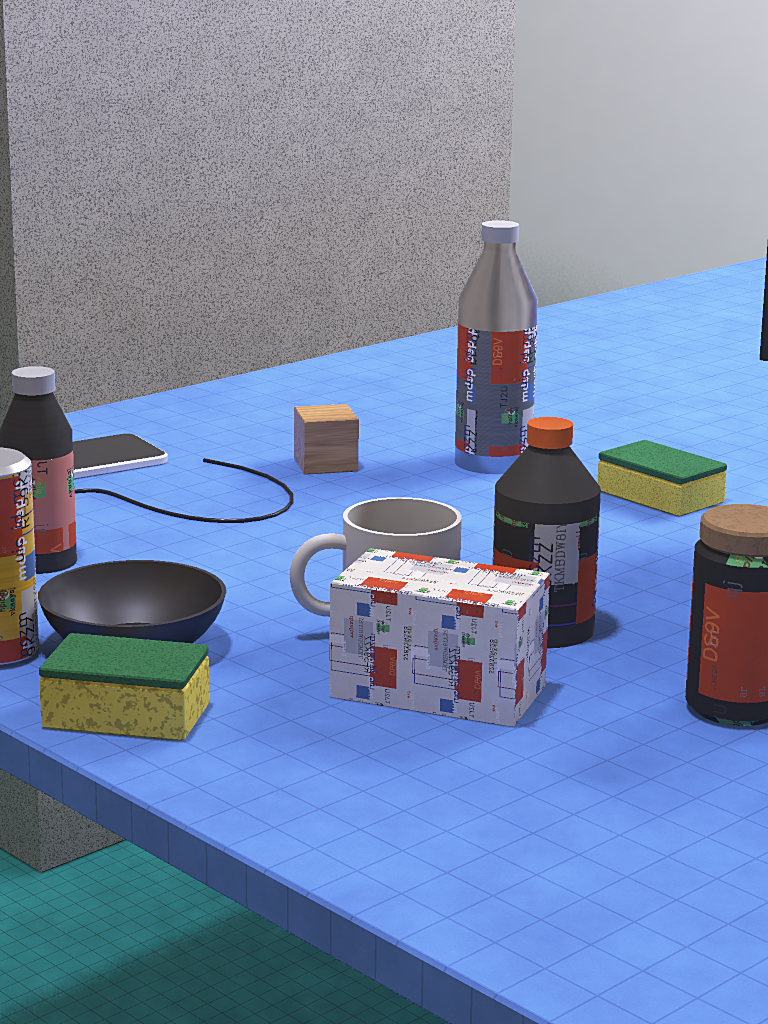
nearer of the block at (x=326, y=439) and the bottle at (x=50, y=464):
the bottle
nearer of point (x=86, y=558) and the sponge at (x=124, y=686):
the sponge at (x=124, y=686)
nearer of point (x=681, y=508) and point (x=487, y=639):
point (x=487, y=639)
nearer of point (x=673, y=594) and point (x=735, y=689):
point (x=735, y=689)
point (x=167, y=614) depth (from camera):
1.4 meters
